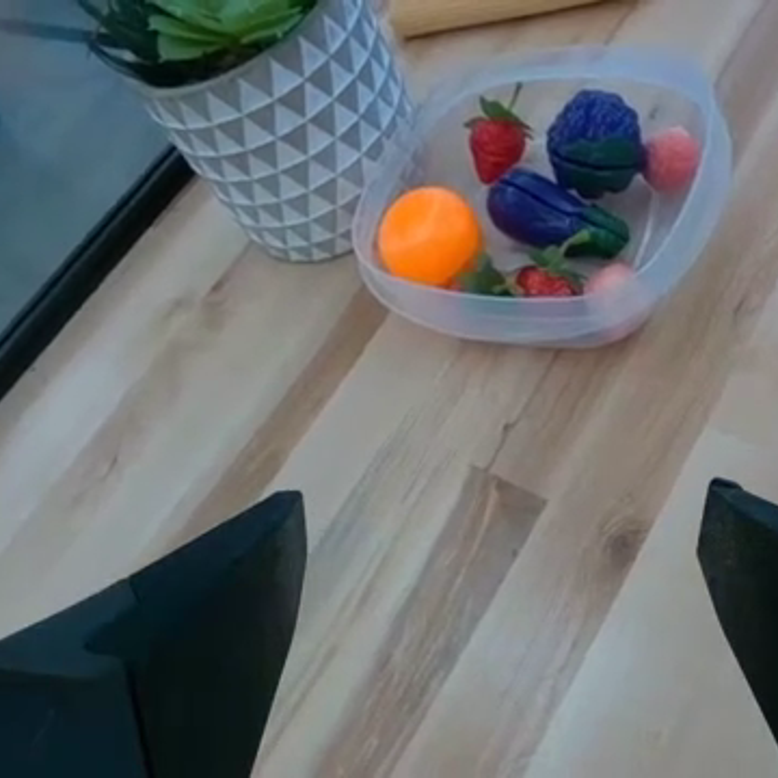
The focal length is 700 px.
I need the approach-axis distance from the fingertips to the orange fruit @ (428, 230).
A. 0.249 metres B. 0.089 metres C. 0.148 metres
A. 0.249 metres
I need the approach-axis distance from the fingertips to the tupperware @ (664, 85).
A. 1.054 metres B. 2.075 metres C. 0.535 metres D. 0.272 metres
D. 0.272 metres
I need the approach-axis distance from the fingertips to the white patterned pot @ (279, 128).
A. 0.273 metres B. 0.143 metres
A. 0.273 metres
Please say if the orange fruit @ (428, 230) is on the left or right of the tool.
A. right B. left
B. left
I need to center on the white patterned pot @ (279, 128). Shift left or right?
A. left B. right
A. left
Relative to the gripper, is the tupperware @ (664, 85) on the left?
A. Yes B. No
B. No
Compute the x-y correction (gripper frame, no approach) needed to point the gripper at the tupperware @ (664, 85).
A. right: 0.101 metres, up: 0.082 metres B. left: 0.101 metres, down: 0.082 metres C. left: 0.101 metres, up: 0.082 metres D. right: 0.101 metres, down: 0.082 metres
A. right: 0.101 metres, up: 0.082 metres
